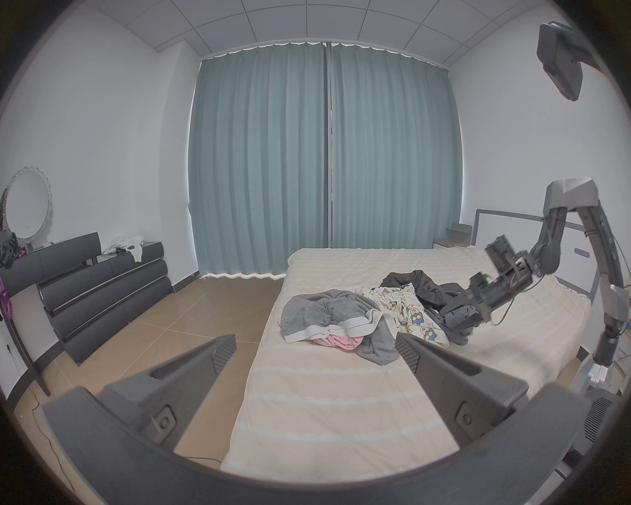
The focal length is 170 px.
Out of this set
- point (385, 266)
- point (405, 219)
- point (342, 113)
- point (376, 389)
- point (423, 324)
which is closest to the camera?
point (376, 389)

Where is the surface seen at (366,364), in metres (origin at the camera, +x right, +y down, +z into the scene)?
(0.124, 0.272, 0.355)

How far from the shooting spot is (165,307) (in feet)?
3.921

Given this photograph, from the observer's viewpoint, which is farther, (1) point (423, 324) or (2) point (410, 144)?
(2) point (410, 144)

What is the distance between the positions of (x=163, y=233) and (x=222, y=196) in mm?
736

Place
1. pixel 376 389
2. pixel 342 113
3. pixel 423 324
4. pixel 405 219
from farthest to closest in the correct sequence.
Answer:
pixel 405 219, pixel 342 113, pixel 423 324, pixel 376 389

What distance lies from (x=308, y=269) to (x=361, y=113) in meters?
1.726

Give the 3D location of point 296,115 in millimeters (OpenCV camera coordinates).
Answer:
(-188, -1424, 1474)

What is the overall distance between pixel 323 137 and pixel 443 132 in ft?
4.976

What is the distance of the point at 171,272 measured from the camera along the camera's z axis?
142.8 cm

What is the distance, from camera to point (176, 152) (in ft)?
4.415

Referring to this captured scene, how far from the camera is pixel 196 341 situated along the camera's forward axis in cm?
88.3

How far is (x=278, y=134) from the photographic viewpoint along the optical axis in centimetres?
153.0

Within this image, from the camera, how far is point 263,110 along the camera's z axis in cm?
144.7

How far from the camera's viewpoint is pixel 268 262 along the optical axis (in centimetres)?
191.7

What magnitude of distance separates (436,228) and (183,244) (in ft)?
9.885

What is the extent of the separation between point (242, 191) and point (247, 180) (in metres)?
0.136

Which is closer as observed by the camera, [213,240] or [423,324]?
[423,324]

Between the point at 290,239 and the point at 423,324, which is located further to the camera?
the point at 290,239

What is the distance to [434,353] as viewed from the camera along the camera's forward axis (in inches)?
2.46

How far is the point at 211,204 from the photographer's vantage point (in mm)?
1705

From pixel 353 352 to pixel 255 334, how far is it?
0.841m

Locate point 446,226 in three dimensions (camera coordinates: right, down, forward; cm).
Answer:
(169.0, -33.2, 182.7)
